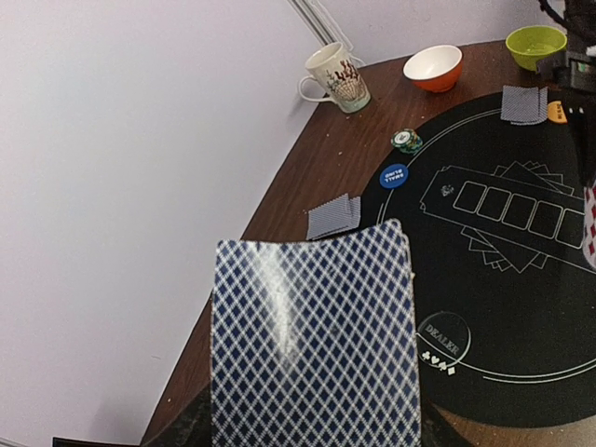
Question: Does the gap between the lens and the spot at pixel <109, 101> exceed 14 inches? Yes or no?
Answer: Yes

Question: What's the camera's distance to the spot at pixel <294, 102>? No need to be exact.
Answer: Close to 72 centimeters.

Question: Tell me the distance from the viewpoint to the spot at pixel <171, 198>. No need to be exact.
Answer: Roughly 55 centimeters.

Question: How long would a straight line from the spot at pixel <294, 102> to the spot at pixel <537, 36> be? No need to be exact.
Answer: Looks like 56 centimeters.

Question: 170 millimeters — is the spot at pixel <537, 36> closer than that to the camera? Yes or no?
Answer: No

